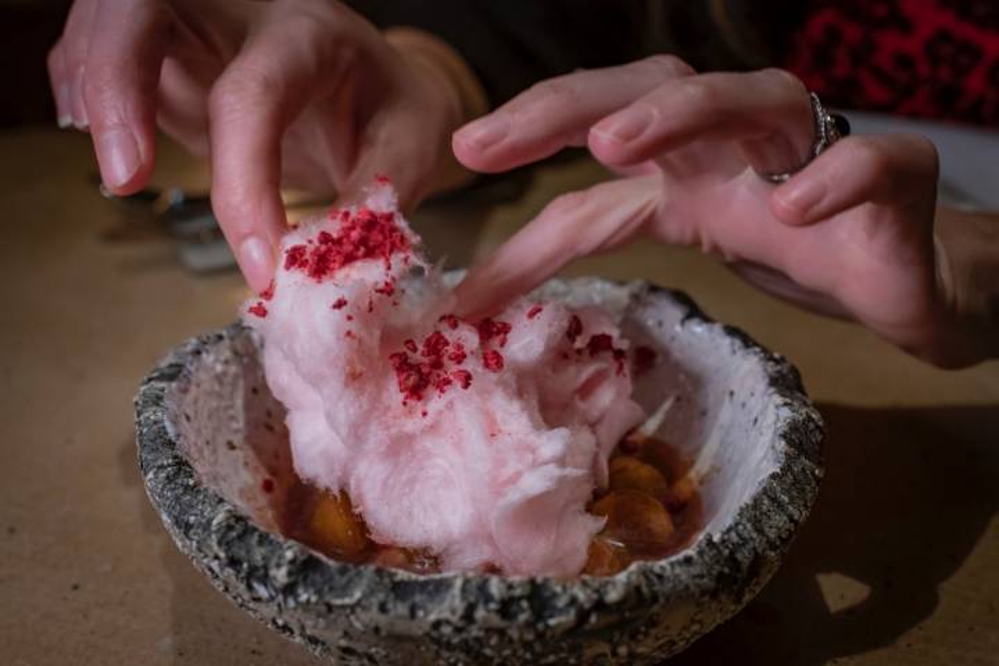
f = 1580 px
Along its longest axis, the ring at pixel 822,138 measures two centimetres.
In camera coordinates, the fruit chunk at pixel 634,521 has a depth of thirty-six centimetres.
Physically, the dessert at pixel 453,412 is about ten centimetres in length.
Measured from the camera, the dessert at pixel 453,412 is thirty-five centimetres away.
